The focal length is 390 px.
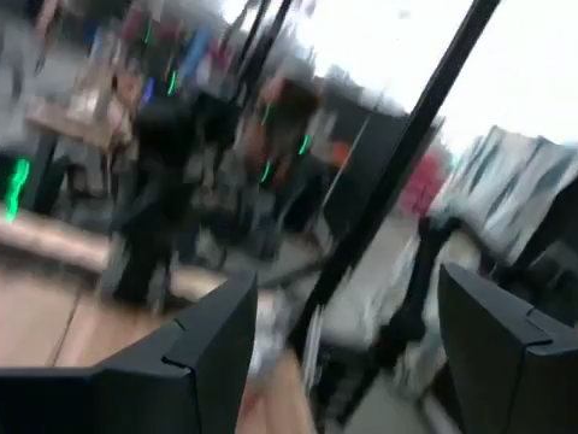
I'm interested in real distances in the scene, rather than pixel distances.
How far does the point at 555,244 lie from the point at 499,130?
2.664ft

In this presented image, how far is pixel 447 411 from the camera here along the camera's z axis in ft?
6.73

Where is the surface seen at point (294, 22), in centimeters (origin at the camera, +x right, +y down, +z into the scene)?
(5.9, -202.4, 406.0)

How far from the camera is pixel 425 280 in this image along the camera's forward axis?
94.3 cm

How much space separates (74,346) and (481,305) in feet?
2.18

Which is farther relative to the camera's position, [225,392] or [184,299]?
[184,299]

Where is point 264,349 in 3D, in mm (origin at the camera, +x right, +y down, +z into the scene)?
(-38, 205, 604)

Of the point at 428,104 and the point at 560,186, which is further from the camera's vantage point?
the point at 560,186

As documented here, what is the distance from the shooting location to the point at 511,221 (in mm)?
2262

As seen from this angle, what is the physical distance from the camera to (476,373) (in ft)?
0.26

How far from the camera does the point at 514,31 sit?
3.38 meters

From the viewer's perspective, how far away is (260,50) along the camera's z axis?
3.79 metres

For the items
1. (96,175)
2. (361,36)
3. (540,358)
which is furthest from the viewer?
(361,36)

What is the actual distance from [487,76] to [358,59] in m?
1.30

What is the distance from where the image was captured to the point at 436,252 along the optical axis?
3.088ft

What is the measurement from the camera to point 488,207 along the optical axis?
2359mm

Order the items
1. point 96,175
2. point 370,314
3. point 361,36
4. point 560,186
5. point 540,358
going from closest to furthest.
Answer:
point 540,358
point 96,175
point 560,186
point 370,314
point 361,36

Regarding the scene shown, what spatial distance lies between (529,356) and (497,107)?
4.12m

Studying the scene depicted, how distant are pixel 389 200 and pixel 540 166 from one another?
1.90m

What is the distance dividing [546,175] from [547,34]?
182.8 centimetres

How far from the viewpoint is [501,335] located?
0.07 m

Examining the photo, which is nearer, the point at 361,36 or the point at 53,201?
the point at 53,201

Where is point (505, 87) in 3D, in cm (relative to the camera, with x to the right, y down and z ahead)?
(197.5, -118.1, 349.9)
